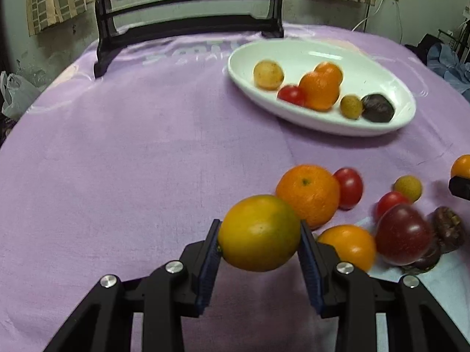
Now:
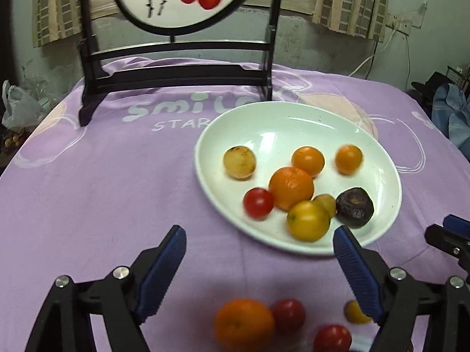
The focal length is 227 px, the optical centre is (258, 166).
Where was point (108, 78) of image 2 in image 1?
[122, 35]
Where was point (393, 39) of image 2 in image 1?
[384, 4]
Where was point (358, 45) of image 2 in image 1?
[350, 11]
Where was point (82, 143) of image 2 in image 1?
[101, 84]
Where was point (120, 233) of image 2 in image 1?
[155, 140]
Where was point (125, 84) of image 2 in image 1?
[140, 37]
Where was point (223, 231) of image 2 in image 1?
[264, 126]
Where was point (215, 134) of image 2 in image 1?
[240, 59]
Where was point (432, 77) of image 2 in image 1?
[424, 39]
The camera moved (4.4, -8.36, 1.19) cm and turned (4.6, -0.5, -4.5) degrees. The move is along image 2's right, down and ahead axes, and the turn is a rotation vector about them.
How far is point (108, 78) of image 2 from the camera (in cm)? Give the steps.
Same point in image 1: (122, 35)
Lens distortion: too large to triangulate
Estimated depth ≈ 33.9 cm
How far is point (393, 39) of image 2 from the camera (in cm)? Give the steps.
Same point in image 1: (384, 4)
Lens distortion: too large to triangulate
Estimated depth ≈ 88.1 cm
